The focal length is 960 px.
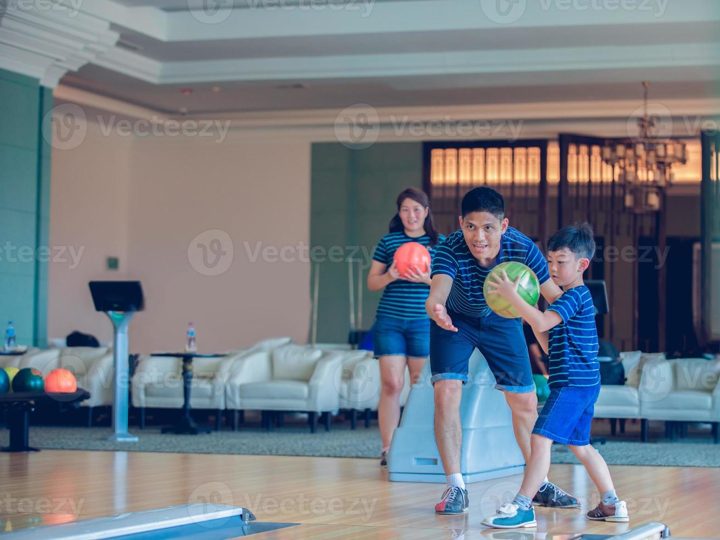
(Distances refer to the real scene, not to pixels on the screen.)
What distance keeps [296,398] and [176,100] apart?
15.7 feet

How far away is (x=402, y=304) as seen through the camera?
4.89 m

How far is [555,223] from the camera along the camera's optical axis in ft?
41.0

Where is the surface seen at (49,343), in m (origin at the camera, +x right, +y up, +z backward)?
(-3.21, -0.76, -9.95)

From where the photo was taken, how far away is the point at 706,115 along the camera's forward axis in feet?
36.7

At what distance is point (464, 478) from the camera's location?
460 cm

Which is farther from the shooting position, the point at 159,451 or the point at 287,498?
the point at 159,451

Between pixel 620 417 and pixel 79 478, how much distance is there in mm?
4395

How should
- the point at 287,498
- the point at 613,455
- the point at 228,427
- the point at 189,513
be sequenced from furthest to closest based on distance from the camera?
the point at 228,427 → the point at 613,455 → the point at 287,498 → the point at 189,513

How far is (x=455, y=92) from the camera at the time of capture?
10.9m

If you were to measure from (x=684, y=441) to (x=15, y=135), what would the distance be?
21.2ft

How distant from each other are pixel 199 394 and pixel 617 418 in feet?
11.8

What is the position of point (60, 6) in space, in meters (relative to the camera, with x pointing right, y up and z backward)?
(-2.54, 2.23, -8.13)

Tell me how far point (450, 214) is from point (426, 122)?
119 cm

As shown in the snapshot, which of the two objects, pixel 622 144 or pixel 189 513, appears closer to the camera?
pixel 189 513

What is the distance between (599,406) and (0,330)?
532 cm

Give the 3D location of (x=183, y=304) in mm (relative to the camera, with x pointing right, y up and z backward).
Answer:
(-2378, -472, -12960)

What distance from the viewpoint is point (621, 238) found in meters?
13.2

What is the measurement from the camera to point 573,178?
11.8 m

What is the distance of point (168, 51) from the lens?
966 cm

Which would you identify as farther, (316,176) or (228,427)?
(316,176)

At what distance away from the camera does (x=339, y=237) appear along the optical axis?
12.3 meters

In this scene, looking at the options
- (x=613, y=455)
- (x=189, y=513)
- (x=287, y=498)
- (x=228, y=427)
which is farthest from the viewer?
(x=228, y=427)
